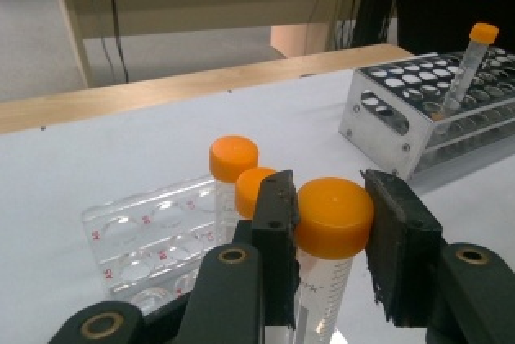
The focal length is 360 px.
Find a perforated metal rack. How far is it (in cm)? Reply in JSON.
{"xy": [409, 135], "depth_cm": 31.3}
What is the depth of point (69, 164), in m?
0.31
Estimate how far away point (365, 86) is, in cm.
34.2
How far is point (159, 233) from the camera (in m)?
0.18
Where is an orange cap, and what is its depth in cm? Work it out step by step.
Pixel: (232, 154)
Opposite edges: (210, 159), (257, 159)
Apparent span = 257 - 210 = 47 px
True span ≈ 2.0 cm
Depth = focal length * true span / apparent span = 360 * 2.0 / 47 = 15.3 cm
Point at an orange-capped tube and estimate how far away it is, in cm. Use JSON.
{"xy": [339, 238], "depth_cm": 9.3}
